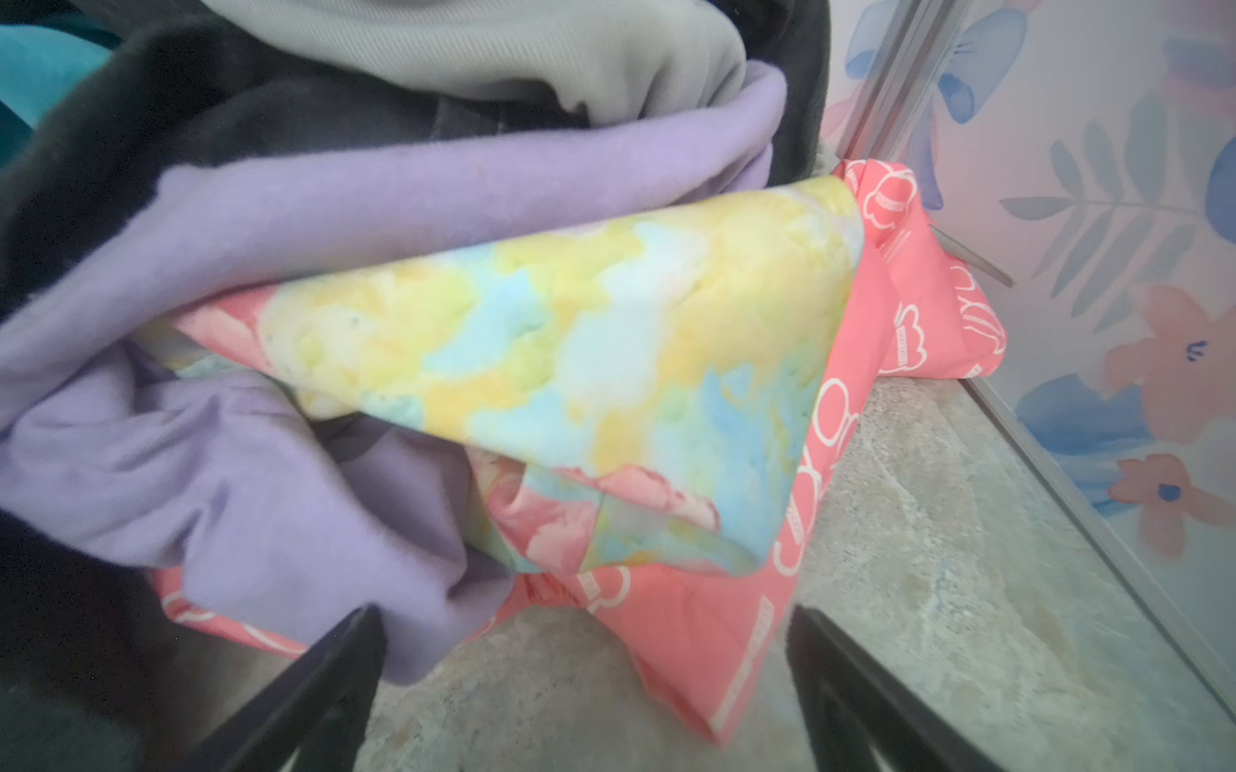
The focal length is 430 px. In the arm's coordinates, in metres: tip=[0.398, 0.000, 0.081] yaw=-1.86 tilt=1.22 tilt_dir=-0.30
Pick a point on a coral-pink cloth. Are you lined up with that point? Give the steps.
Coral-pink cloth: at (920, 325)
Where the gripper would land, going straight down: (572, 696)
Offset right in the picture ≈ 0.174 m
Offset up in the picture ≈ 0.142 m
Picture right, in the arm's axes = (cos(yaw), sin(yaw)) = (cos(-1.86), sin(-1.86)) = (-0.285, -0.958)
Picture up, in the arm's axes = (-sin(yaw), cos(yaw)) = (0.958, -0.285)
Move = offset right · picture right + offset up · picture up = 0.174 · (-0.285, -0.958) + 0.142 · (0.958, -0.285) = (0.086, -0.207) m
New position = tip + move = (0.398, 0.000) + (0.086, -0.207) = (0.484, -0.207) m
Length of the move = √(0.086² + (-0.207)²) = 0.224 m
Lined up (within 0.02 m)? 0.224 ≥ 0.02, so no
